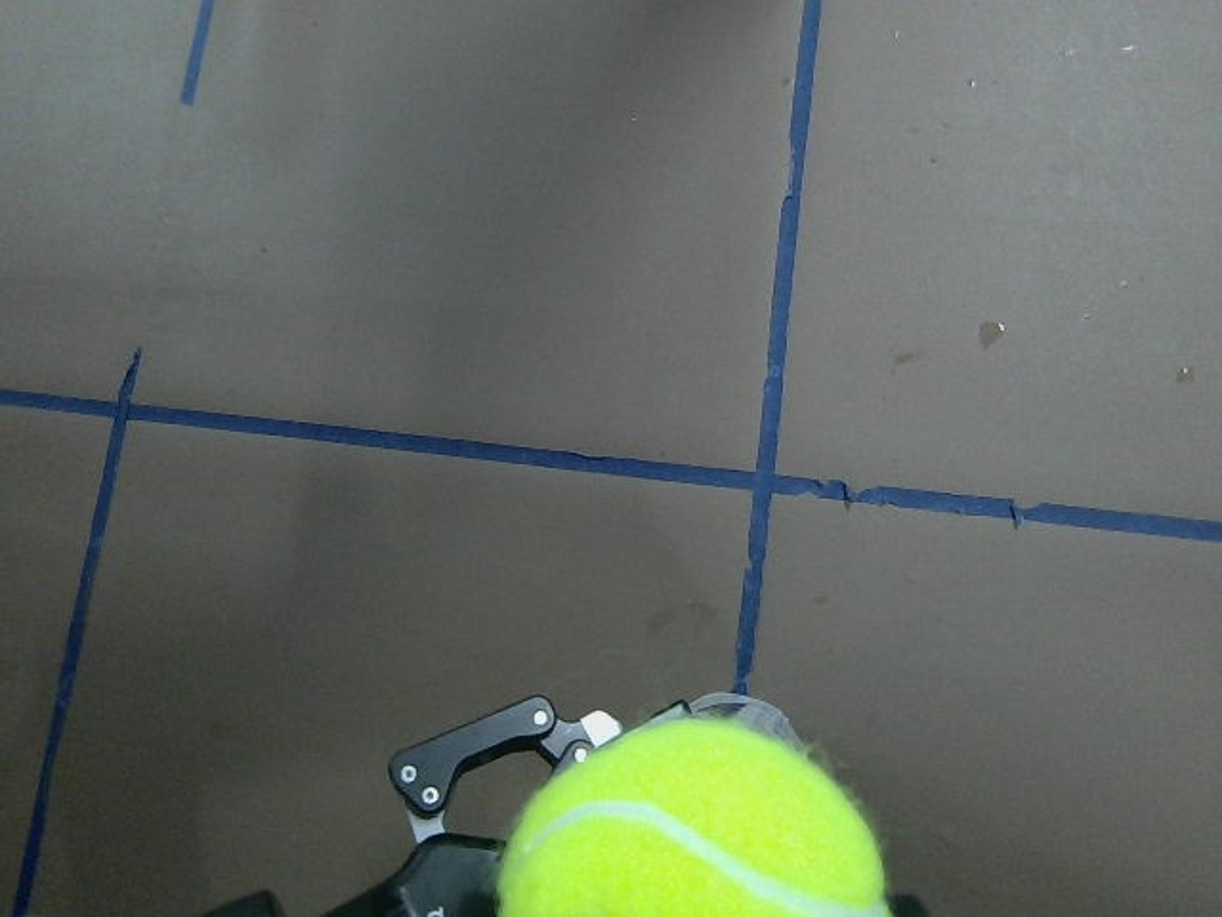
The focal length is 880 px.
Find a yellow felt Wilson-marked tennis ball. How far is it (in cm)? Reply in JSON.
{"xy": [694, 816], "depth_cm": 16.7}
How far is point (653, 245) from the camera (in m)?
0.50
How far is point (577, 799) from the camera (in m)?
0.18
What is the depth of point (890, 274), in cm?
47.6
